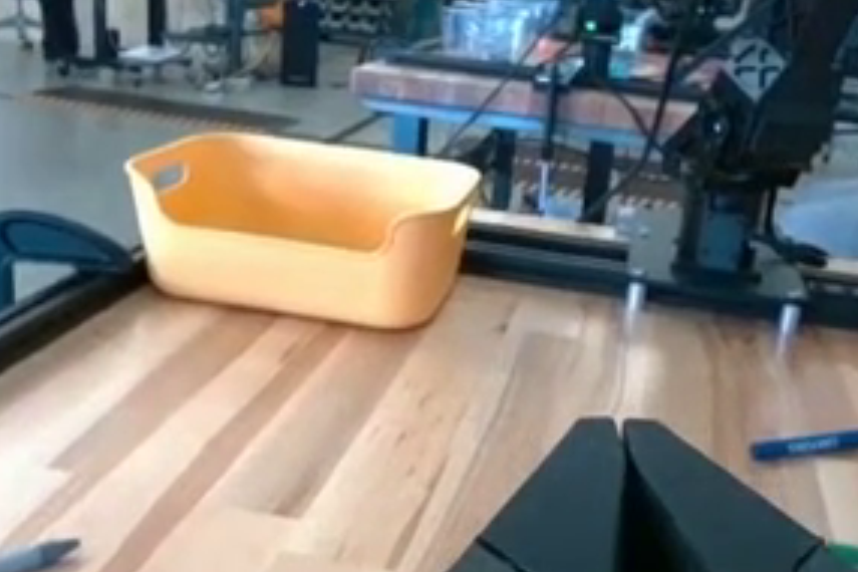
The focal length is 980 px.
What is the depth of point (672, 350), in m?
0.610
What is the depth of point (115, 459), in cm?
42.2
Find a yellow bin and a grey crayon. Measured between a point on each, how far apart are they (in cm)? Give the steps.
Yellow bin: at (293, 257), depth ≈ 57.4 cm
Grey crayon: at (40, 558), depth ≈ 34.6 cm
Offset across the image ≈ 12.2 cm
Depth offset = 57.4 - 34.6 = 22.8 cm
Total distance = √(offset across the image² + depth offset²) = √(12.2² + 22.8²) = 25.9 cm
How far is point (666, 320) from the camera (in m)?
0.662
